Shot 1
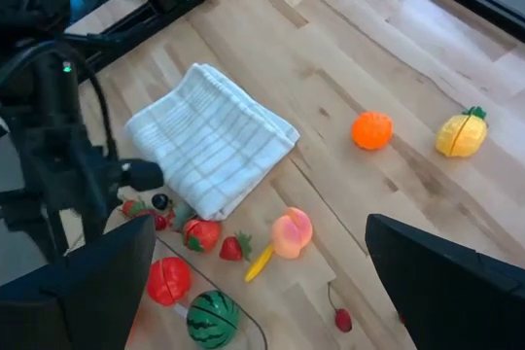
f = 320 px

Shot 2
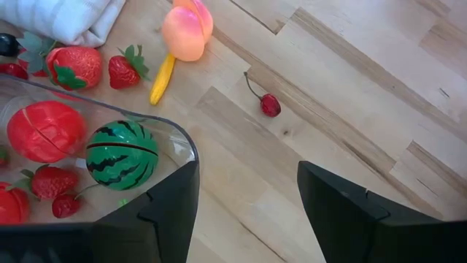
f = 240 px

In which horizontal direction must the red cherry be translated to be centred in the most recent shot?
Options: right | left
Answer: right
